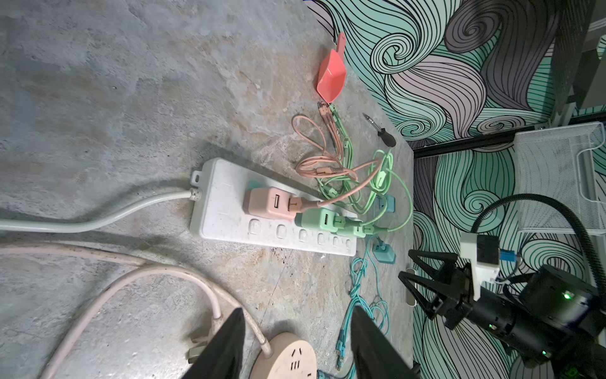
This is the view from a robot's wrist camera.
Input: Report the distance the white power strip lies ahead of the fingertips along the gripper's heading.
Output: 143 millimetres.
Input: In the wrist camera's image, what's the vertical gap between the white power strip and the gripper's pointing direction?
Output: Up by 1 millimetre.
Input: In this wrist-cam shot, is the white power strip on the left or the right side of the fingers?
Output: Left.
